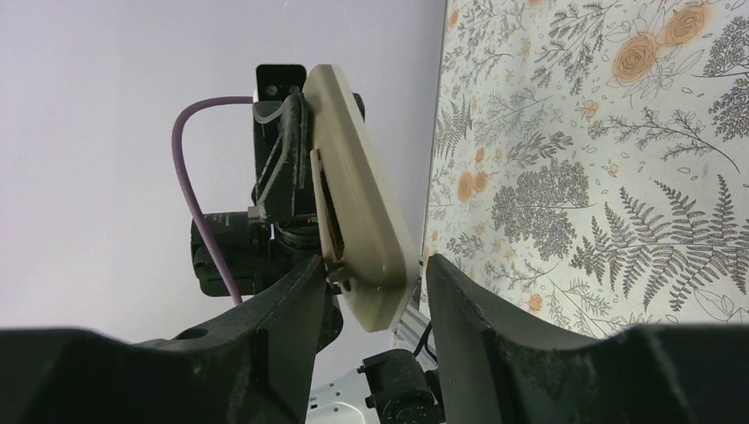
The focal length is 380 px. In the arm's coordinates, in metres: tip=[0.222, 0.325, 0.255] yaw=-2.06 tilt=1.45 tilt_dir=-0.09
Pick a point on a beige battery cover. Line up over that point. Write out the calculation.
Beige battery cover: at (370, 255)
Spot straight below the gripper: (375, 263)
Error right in the image ≈ 0.018 m
Error up in the image ≈ 0.000 m
Image right, in the arm's axes = (cos(yaw), sin(yaw)) = (cos(-2.06), sin(-2.06)) = (-0.470, -0.883)
Image up, in the arm's axes = (-sin(yaw), cos(yaw)) = (0.883, -0.470)
Move = error right · image right + error up · image up = 0.018 · (-0.470, -0.883) + 0.000 · (0.883, -0.470) = (-0.008, -0.016) m
New position = tip + move = (0.222, 0.325) + (-0.008, -0.016) = (0.214, 0.309) m
Length of the move = √((-0.008)² + (-0.016)²) = 0.018 m
Already lined up (within 0.02 m)? 0.018 < 0.02, so yes
